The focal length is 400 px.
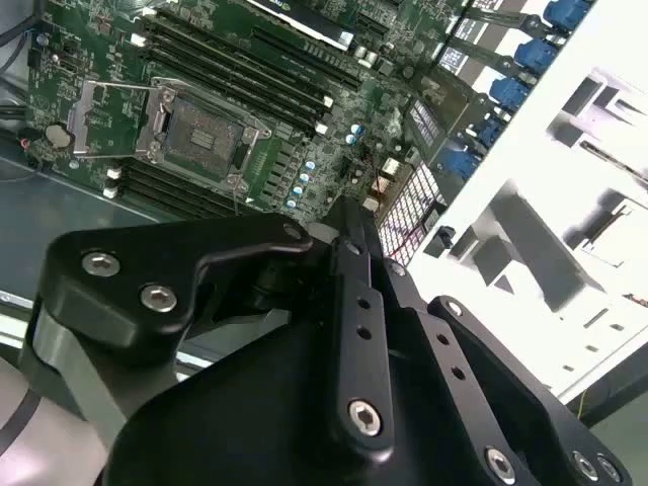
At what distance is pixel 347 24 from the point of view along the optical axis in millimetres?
291

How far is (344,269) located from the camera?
0.107 metres

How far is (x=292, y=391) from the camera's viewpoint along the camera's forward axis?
0.071 metres

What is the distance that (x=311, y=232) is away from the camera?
13.0 cm

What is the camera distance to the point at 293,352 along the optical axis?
0.080 metres

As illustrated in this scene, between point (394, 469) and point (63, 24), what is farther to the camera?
point (63, 24)

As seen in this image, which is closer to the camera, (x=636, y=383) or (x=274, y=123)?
(x=274, y=123)

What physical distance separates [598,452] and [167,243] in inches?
3.93

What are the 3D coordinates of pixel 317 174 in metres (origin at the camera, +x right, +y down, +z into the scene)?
(-0.005, -0.059, 0.357)

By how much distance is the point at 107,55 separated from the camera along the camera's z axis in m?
0.310

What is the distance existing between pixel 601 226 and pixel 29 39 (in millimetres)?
527

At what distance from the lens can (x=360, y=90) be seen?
0.318 metres

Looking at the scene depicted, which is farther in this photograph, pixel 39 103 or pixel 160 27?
pixel 39 103

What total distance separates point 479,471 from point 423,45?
0.302 meters

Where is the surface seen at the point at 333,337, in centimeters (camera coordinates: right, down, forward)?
(0.2, 1.9, 7.8)

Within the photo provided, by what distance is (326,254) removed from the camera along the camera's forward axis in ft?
0.390

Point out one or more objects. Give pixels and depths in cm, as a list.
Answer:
- socket (197, 127): 33.5 cm

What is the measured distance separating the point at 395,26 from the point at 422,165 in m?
0.104
